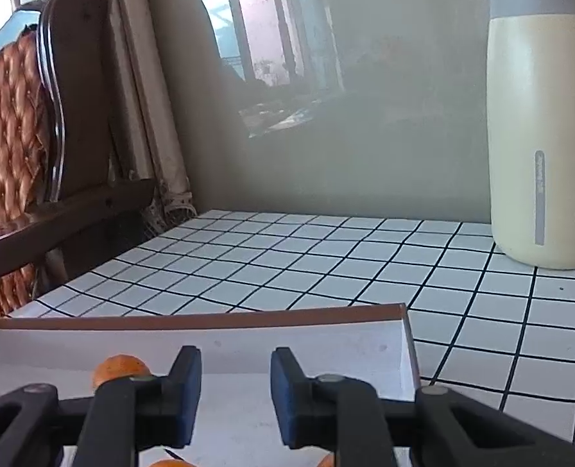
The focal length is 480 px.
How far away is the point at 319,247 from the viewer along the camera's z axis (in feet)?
1.692

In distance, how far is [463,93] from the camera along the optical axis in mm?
502

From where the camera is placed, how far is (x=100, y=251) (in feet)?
2.181

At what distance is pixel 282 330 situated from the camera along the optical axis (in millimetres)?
294

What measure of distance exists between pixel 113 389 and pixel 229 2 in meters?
0.646

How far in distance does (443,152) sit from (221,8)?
37.0 cm

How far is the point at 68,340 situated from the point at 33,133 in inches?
17.44

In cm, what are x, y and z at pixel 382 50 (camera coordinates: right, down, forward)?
(11.6, -21.7, 53.6)

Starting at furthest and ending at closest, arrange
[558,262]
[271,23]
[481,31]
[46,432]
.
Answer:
[271,23]
[481,31]
[558,262]
[46,432]

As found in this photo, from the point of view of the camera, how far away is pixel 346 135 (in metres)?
0.601

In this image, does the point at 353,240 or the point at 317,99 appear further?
the point at 317,99

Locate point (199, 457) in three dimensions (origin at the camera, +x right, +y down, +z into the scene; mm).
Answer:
(-46, 123, 240)

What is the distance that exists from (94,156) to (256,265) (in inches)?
13.72

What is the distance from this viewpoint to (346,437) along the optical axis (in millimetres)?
73

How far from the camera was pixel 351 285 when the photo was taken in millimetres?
420

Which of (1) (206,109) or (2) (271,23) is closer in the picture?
(2) (271,23)

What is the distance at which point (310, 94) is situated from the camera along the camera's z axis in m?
0.610

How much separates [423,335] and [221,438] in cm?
16.0

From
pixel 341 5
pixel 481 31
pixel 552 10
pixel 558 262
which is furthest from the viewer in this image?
pixel 341 5

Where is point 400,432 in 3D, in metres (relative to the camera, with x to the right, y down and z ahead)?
(0.023, 0.039, 0.087)

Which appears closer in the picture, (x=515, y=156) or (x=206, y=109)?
(x=515, y=156)

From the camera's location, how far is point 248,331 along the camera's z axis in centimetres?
29.8

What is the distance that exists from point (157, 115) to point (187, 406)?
0.682 m
